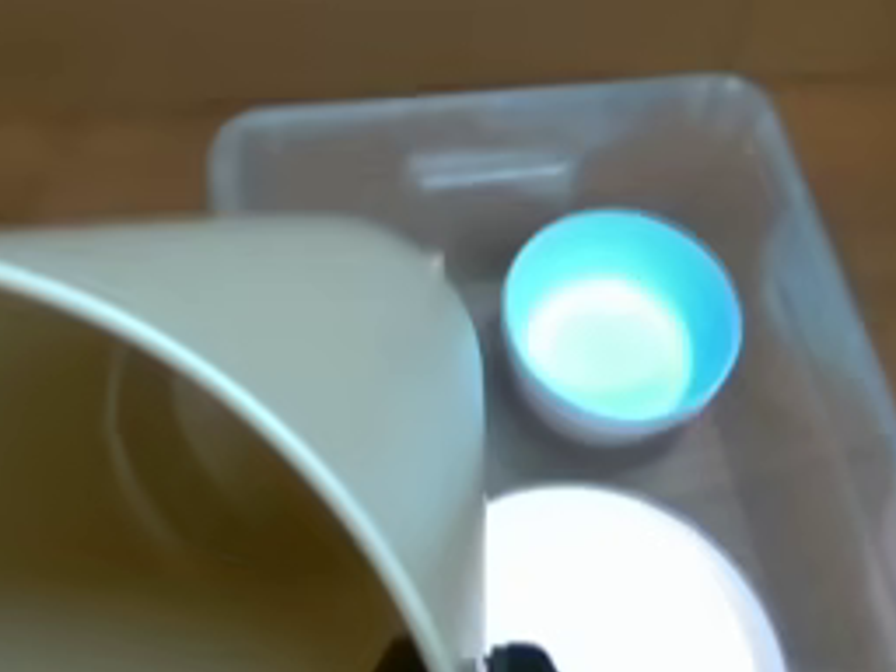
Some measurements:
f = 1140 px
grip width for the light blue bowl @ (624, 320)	12 cm
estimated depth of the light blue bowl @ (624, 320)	62 cm
